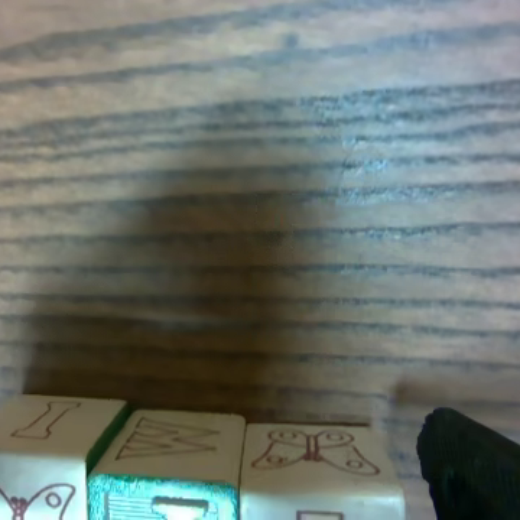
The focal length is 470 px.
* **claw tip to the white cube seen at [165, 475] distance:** 1.2 centimetres
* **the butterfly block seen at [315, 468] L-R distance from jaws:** right: 2.2 centimetres
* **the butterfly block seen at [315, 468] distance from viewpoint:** 8.8 centimetres
